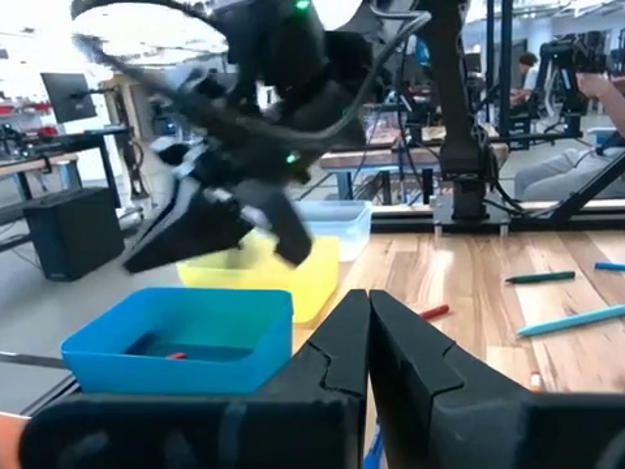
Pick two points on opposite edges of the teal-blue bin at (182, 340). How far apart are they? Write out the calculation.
True size ~ 20.2 cm
Edges: (67, 338), (291, 342)
Size in pixels = sqrt((291 - 67)**2 + (342 - 338)**2) = 224 px
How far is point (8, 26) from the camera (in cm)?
385.9
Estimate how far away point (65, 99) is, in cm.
366.0
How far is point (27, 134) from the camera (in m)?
3.607
